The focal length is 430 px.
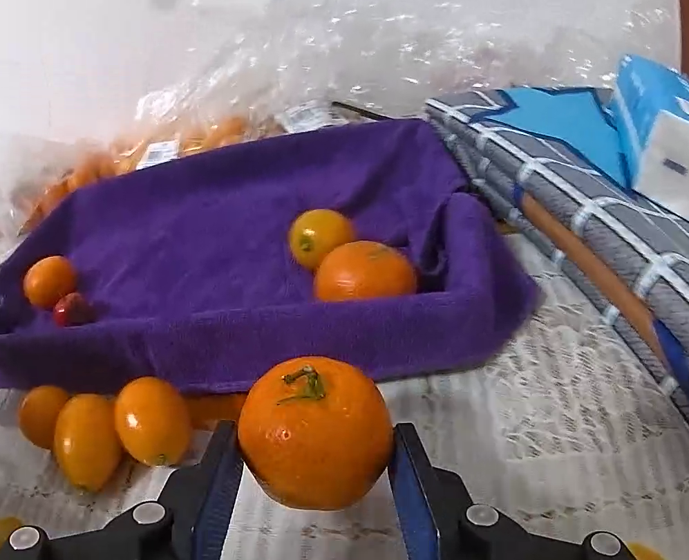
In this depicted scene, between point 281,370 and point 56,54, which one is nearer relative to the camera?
point 281,370

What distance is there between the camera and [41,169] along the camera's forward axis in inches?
14.84

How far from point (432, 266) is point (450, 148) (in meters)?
0.122

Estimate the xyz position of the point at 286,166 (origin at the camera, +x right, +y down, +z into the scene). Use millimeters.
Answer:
(-44, -88, 320)

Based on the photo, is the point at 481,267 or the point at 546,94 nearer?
the point at 481,267

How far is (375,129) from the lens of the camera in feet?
0.996

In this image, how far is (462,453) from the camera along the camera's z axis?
136 mm

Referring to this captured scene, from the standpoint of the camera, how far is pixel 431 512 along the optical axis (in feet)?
0.244

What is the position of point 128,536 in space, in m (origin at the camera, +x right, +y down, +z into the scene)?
(-0.040, 0.047, 0.061)

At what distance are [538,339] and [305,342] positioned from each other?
100mm

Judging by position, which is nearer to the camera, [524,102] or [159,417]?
[159,417]

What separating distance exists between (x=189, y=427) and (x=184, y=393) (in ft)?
0.089

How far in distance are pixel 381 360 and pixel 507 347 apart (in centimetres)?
5.7

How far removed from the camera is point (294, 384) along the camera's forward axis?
10.6 centimetres

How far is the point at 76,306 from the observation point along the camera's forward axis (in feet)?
0.711

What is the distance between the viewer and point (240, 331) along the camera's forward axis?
0.156 metres

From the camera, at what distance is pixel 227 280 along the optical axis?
233 millimetres

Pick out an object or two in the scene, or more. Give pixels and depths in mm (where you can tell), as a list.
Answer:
- purple towel-lined tray [238,229]: 277 mm
- blue-white tissue pack [687,153]
- big orange [314,432]: 96 mm
- small red apple [72,310]: 215 mm
- folded grey checked cloth [687,283]
